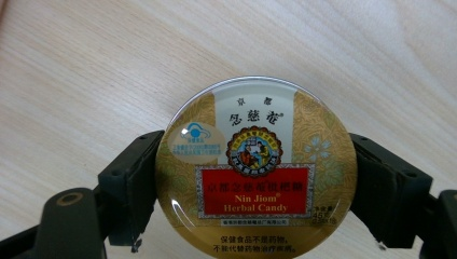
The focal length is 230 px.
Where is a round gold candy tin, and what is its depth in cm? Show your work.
Position in the image: (255, 164)
Edges: (156, 167), (356, 167)
Size in pixels = 356 − 156 = 200 px
True size ≈ 6.0 cm
Depth = focal length × true size ÷ size in pixels = 230 × 6.0 ÷ 200 = 6.9 cm
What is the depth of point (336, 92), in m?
0.114
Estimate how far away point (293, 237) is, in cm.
7.4
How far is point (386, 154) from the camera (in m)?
0.072
